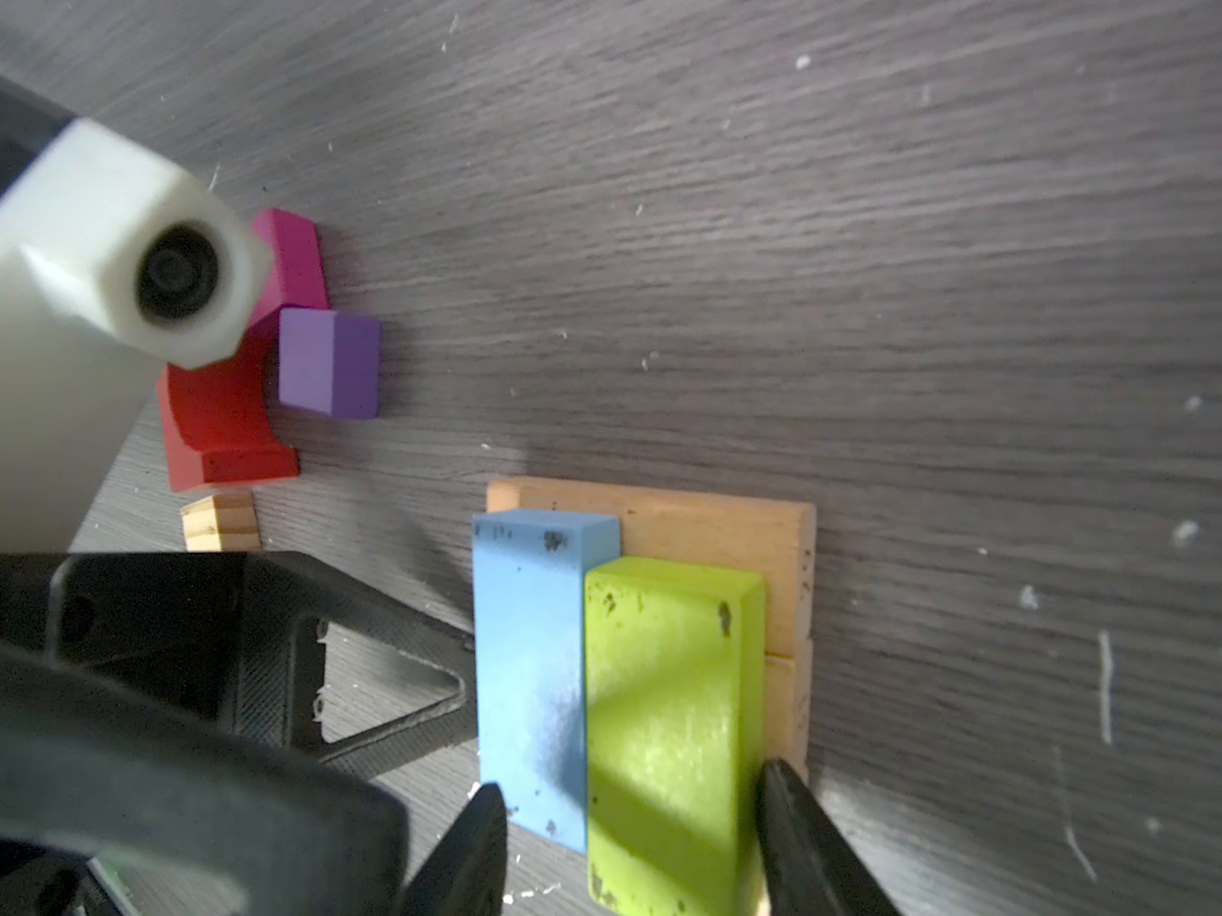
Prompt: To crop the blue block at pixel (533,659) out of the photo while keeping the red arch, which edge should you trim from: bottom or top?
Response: bottom

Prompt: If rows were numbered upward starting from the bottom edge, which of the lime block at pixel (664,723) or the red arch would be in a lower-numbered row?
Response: the lime block

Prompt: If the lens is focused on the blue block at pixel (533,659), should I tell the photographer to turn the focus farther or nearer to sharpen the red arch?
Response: farther

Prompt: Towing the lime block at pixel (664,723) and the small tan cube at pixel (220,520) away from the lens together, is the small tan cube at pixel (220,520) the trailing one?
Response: no

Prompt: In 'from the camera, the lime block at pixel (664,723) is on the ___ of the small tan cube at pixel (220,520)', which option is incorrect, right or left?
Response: left

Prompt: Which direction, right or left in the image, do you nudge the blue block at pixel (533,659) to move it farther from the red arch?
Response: right

